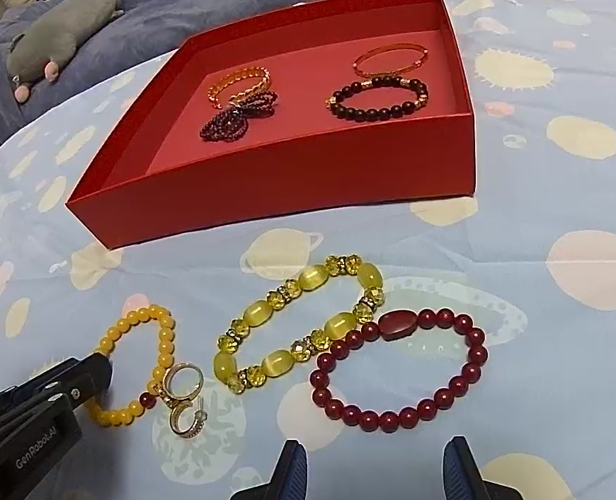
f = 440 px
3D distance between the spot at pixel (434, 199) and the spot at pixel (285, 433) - 13.7 centimetres
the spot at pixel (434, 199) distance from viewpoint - 22.1 centimetres
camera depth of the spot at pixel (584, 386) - 13.7 centimetres
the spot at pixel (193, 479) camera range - 16.4 centimetres
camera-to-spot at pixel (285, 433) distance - 16.5 centimetres
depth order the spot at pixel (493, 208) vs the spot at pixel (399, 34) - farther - the spot at pixel (399, 34)
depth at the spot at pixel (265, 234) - 23.9 centimetres
